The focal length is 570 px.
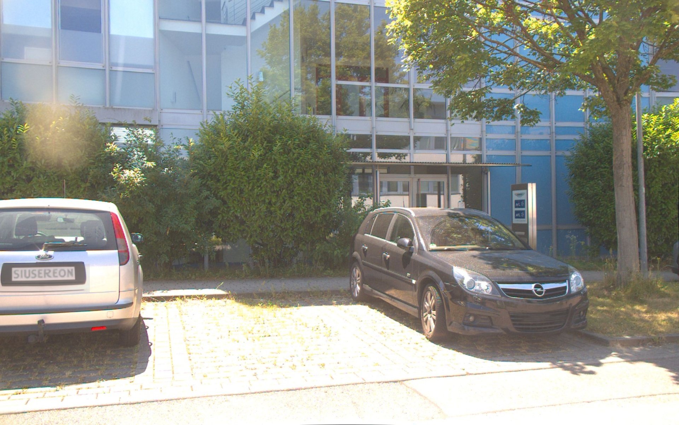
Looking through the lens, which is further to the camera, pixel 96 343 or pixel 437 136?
pixel 437 136

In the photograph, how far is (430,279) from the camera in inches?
269

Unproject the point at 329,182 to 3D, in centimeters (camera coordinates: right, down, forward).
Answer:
(-33, -53, 1226)

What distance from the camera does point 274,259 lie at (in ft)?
40.4

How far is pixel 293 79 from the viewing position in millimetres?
16006

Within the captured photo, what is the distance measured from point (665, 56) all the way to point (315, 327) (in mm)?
6881

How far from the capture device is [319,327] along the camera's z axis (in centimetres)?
724

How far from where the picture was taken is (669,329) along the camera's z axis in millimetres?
6742

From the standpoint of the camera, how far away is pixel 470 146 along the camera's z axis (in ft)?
60.9

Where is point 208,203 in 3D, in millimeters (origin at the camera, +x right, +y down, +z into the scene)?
(-2657, -96, 11107)

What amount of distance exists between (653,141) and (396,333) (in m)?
10.5

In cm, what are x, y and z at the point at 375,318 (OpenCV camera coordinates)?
(42, 144, 789)

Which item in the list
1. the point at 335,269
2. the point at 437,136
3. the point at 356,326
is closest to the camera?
the point at 356,326

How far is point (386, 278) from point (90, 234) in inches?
151

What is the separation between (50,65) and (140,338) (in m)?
10.5

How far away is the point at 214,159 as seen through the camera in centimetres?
1163

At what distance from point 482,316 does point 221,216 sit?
22.5 feet

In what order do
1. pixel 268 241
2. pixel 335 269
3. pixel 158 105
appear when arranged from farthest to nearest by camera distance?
pixel 158 105, pixel 335 269, pixel 268 241

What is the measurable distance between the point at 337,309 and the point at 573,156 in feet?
35.1

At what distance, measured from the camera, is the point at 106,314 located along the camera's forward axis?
5.24m

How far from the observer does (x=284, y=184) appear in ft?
37.8

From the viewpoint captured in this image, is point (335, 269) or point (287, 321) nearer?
point (287, 321)

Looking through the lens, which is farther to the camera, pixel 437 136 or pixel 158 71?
pixel 437 136
